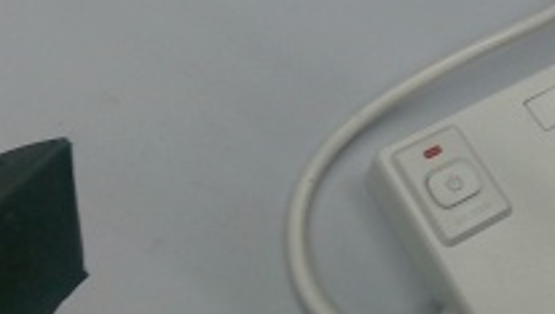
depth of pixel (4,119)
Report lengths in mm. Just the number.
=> 247
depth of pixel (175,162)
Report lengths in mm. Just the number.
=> 238
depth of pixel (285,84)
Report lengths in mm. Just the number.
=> 251
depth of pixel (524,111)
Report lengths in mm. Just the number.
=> 214
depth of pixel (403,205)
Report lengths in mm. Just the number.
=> 204
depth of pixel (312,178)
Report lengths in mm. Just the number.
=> 227
